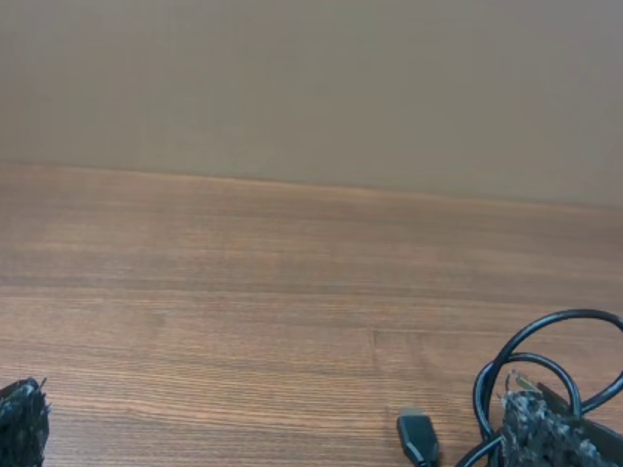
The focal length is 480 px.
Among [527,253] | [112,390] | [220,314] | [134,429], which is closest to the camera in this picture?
[134,429]

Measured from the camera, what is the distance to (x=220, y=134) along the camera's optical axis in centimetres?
59.2

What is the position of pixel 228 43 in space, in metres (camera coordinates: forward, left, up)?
(0.542, 0.095, 0.214)

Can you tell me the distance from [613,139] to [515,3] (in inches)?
8.45

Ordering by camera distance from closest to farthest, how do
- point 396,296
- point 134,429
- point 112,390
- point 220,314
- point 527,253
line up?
point 134,429, point 112,390, point 220,314, point 396,296, point 527,253

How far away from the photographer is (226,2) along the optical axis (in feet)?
1.711

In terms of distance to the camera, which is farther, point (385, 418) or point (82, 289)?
point (82, 289)

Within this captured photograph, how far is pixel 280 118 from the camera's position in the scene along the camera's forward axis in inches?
23.01

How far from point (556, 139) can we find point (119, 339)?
1.805 ft

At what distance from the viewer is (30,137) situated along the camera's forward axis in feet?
1.909

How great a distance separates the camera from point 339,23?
536 millimetres

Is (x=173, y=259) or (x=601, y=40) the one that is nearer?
(x=173, y=259)

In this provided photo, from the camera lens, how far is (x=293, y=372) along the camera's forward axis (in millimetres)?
333

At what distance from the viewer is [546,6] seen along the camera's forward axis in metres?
0.536

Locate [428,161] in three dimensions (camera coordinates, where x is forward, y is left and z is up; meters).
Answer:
(0.617, -0.146, 0.091)

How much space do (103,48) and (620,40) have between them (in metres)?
0.582

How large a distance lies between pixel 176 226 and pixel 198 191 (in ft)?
0.298

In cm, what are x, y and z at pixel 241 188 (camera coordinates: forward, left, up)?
(58.6, 8.6, 5.5)

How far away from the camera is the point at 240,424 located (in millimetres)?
290

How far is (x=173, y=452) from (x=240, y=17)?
17.62 inches

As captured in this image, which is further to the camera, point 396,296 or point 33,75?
point 33,75

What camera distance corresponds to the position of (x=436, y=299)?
430 millimetres

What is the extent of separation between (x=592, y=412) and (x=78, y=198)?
51.1 cm
